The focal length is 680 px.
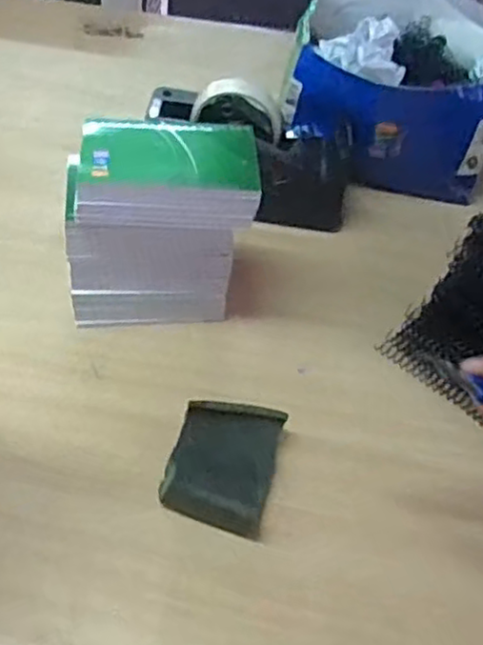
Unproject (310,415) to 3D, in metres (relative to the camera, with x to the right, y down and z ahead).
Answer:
(0.053, 0.077, 0.568)

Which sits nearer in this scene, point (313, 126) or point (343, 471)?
point (343, 471)

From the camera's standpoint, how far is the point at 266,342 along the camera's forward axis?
612 mm

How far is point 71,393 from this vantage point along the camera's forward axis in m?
0.54

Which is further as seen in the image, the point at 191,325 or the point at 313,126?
the point at 313,126

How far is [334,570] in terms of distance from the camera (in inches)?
18.86

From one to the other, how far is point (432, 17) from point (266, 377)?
0.50 metres

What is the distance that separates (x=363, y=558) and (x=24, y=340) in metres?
0.32

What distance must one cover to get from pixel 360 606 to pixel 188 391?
20.4cm

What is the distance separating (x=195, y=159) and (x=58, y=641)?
34.4 cm

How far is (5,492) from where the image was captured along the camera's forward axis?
47.3cm

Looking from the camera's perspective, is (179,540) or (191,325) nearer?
(179,540)

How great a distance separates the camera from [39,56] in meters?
0.83

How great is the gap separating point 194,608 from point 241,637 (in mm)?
35

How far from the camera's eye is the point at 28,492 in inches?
18.75

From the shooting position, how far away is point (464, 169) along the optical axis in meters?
0.74

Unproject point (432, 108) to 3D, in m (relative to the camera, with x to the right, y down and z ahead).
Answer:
(0.174, -0.201, 0.668)

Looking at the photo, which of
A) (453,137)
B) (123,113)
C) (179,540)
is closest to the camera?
(179,540)

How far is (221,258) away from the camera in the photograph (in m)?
0.56

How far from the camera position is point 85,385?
1.798 ft

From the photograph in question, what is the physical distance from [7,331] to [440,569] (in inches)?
15.22

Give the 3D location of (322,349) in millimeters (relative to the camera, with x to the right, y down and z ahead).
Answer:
(68, 24, 614)

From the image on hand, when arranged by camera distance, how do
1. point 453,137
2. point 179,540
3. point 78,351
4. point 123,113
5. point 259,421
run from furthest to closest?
point 123,113, point 453,137, point 78,351, point 259,421, point 179,540
